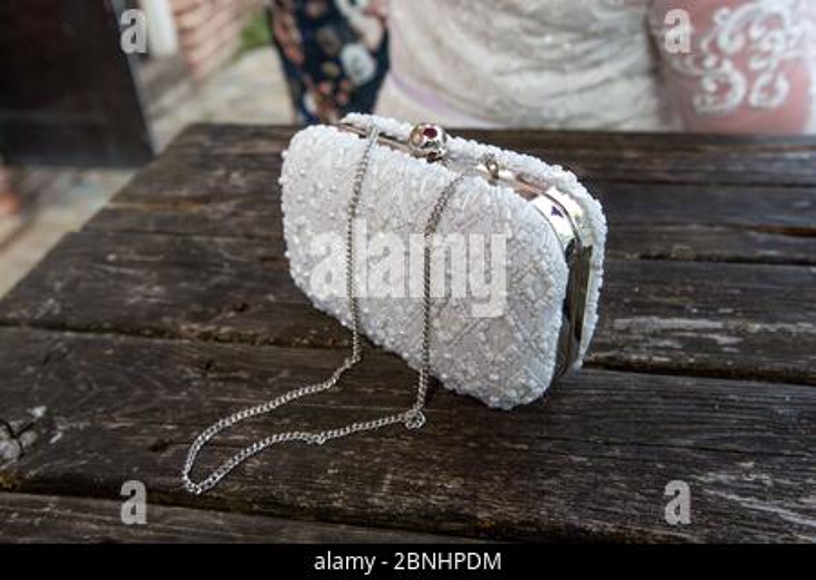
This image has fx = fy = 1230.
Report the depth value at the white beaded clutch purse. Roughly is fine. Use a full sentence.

The white beaded clutch purse appears at a camera distance of 0.69 meters.

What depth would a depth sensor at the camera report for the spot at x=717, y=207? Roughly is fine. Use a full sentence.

In camera coordinates, the spot at x=717, y=207 has a depth of 0.89 meters.

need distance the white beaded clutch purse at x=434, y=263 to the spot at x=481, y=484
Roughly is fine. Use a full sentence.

As the crow flies, the white beaded clutch purse at x=434, y=263 to the spot at x=481, y=484 is 0.13 meters.

